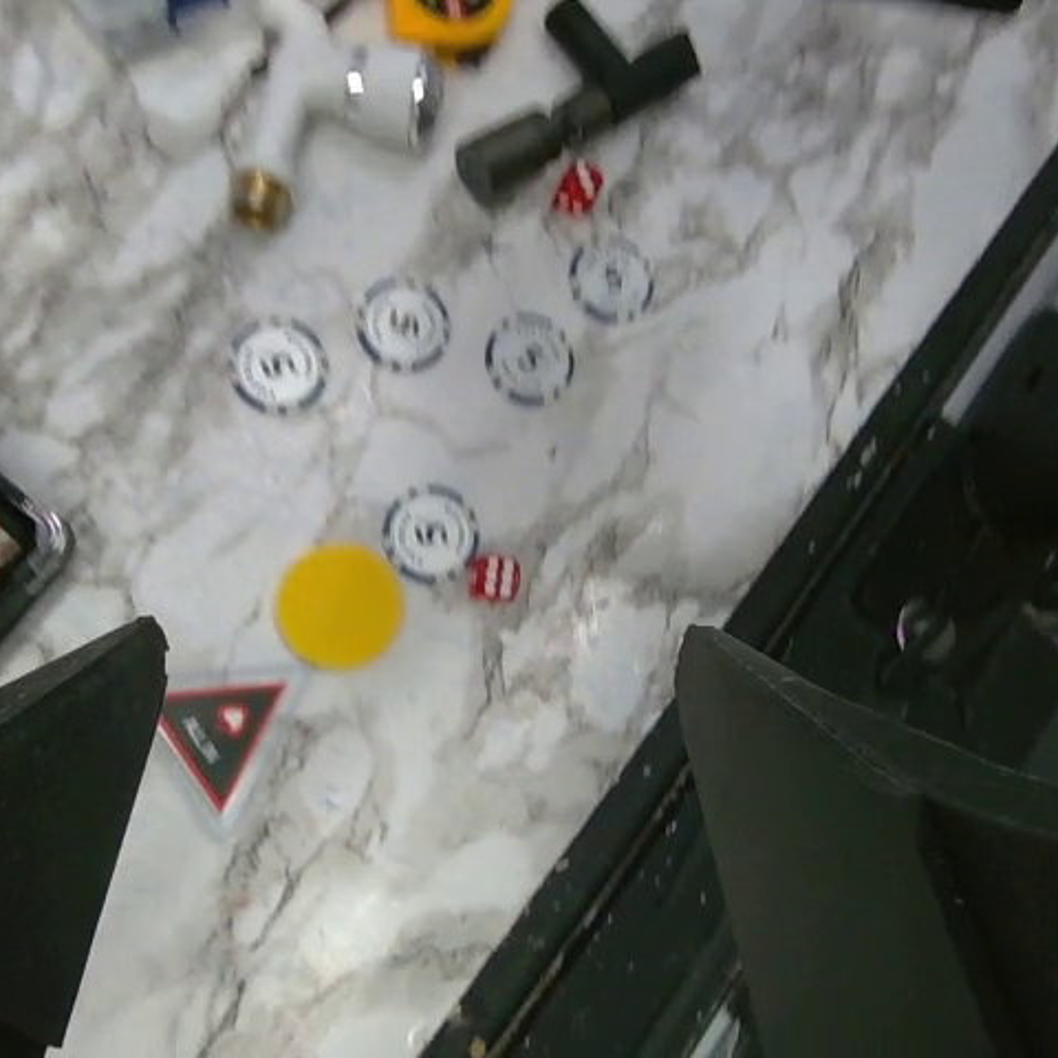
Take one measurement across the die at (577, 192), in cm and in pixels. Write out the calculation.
Actual size ≈ 2.5 cm
Endpoints: (566, 215), (592, 164)
Size in pixels = √((592 − 566)² + (215 − 164)²) = 57 px
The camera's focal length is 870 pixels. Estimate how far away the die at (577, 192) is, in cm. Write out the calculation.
Distance = focal length × actual size ÷ size in pixels = 870 × 2.5 ÷ 57 = 38.2 cm
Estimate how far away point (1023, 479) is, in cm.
37.9
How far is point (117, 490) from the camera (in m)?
0.336
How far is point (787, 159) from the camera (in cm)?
42.6
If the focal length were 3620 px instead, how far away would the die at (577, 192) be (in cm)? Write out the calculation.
Distance = focal length × actual size ÷ size in pixels = 3620 × 2.5 ÷ 57 = 158.8 cm
